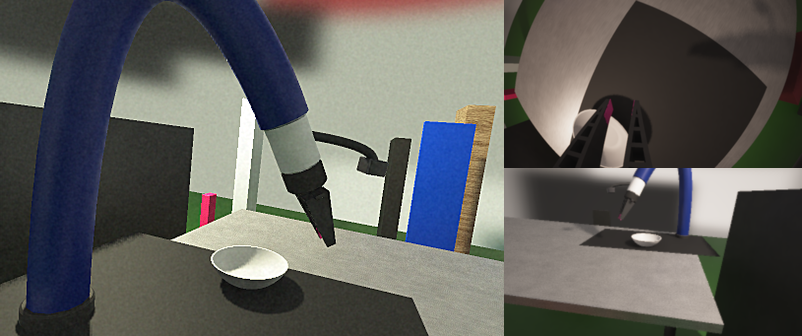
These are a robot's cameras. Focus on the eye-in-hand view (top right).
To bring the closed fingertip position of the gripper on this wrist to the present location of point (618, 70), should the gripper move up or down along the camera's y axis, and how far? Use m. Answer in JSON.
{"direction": "up", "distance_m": 0.050}

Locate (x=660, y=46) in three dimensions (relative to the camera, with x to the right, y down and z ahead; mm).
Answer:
(15, -73, 229)

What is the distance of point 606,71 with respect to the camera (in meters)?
0.243

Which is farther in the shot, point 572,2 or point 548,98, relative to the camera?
point 548,98

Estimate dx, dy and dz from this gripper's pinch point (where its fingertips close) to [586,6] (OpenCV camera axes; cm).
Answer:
(-14.2, -22.5, 11.2)

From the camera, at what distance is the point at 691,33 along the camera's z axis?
0.727 feet

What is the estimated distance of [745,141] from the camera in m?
0.229

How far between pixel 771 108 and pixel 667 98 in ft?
1.008

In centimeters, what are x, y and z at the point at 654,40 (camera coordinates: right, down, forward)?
(0.3, -8.6, 22.9)

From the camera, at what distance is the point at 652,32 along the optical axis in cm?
22.8

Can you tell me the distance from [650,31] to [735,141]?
13.06 inches

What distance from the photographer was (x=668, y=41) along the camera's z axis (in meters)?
0.227

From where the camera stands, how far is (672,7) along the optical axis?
22.1 cm

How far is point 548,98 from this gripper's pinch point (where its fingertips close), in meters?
0.325

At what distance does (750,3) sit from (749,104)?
27.2 cm

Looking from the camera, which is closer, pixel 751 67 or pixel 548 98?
pixel 751 67

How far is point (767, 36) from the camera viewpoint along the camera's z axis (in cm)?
20.0

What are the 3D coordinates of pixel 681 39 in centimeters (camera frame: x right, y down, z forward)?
(5.7, -8.9, 22.4)

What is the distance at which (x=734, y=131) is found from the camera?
0.229 metres

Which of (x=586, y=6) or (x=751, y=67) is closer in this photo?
(x=751, y=67)

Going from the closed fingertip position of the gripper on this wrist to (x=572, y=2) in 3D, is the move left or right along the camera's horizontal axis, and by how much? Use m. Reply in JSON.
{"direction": "left", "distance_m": 0.203}

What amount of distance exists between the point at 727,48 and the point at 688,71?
0.344 feet

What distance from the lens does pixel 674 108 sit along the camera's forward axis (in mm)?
237

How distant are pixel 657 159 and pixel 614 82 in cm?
20.5

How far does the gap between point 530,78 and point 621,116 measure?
0.385 m
